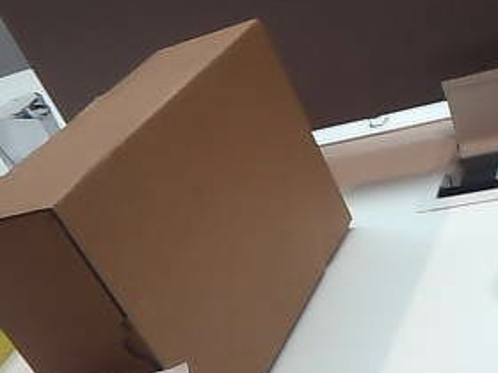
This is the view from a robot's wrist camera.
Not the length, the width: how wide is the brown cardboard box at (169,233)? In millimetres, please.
approx. 241 mm
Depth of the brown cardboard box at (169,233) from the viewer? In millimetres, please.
approx. 437 mm
